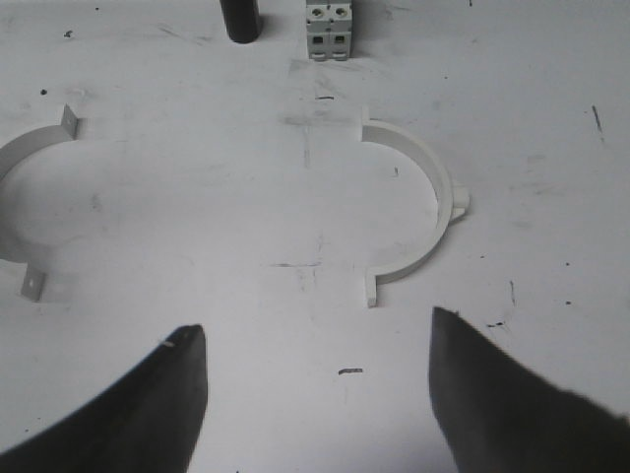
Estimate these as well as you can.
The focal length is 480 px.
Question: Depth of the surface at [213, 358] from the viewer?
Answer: 12.3 inches

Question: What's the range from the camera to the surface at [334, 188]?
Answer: 14.2 inches

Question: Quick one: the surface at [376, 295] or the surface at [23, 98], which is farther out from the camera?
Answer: the surface at [23, 98]

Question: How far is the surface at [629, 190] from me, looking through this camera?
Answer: 13.9 inches

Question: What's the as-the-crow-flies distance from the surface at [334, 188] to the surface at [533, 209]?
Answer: 5.6 inches

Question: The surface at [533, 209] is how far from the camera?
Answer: 13.7 inches

